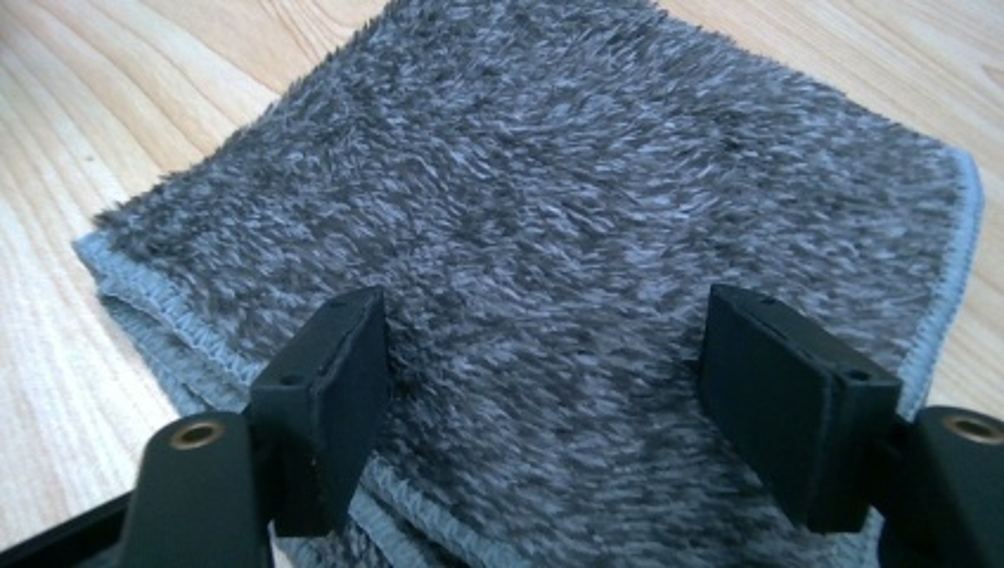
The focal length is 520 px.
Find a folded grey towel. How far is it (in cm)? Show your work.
Position in the image: (569, 202)
Edges: (95, 283), (964, 283)
Apparent span = 964 - 95 = 869 px
True span ~ 17.8 cm
Depth = focal length * true span / apparent span = 520 * 17.8 / 869 = 10.7 cm
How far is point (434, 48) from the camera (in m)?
0.141
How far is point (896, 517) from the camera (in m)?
0.060
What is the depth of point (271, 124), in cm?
12.5
